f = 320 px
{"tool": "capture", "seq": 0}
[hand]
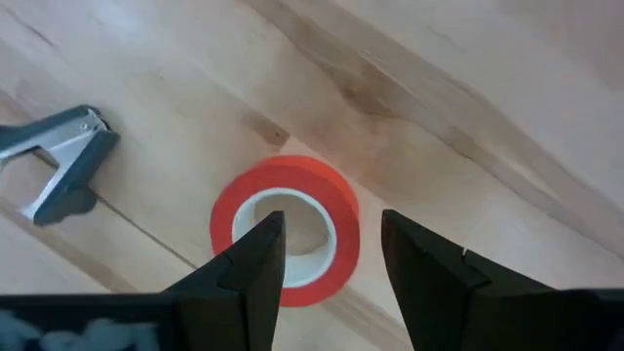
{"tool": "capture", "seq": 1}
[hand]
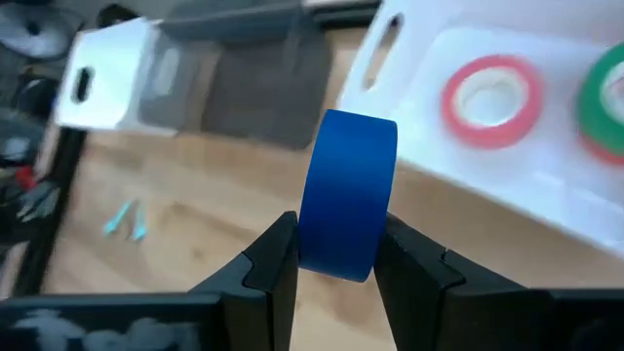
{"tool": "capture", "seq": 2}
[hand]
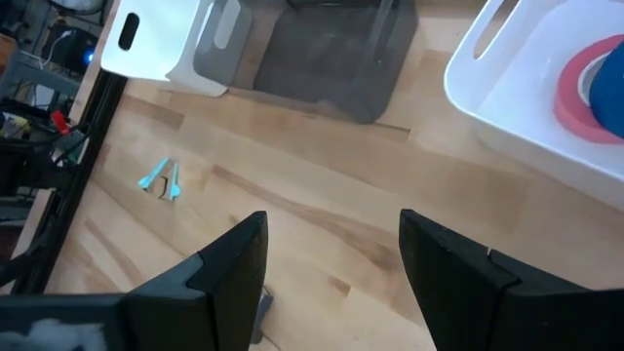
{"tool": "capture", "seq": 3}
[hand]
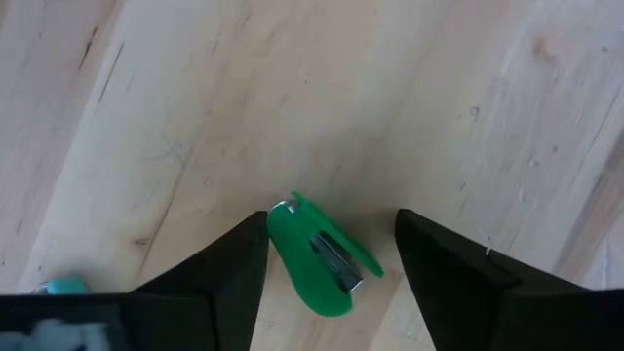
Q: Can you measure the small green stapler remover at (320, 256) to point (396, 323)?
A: Approx. 0.040 metres.
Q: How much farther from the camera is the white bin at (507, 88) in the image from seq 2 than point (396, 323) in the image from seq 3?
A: 0.131 metres.
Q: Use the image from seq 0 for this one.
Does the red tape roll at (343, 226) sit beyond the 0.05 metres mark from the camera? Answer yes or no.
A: Yes.
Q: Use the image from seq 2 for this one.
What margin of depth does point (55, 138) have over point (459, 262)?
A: Approx. 0.468 metres.
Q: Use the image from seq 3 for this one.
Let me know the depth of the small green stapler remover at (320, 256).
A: Approx. 0.096 metres.
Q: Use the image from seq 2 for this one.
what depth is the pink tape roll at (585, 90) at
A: Approx. 0.193 metres.
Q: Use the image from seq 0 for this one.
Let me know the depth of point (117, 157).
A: Approx. 0.155 metres.
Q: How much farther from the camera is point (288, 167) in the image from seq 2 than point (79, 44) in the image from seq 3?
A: 0.221 metres.
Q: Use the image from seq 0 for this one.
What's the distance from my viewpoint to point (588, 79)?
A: Approx. 0.127 metres.
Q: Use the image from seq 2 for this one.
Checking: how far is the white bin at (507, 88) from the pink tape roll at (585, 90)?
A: Approx. 0.053 metres.
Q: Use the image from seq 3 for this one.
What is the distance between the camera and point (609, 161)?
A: Approx. 0.100 metres.
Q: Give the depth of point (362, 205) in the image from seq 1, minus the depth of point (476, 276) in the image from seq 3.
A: 0.026 metres.
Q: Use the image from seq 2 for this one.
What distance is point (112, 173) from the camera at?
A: Approx. 0.525 metres.
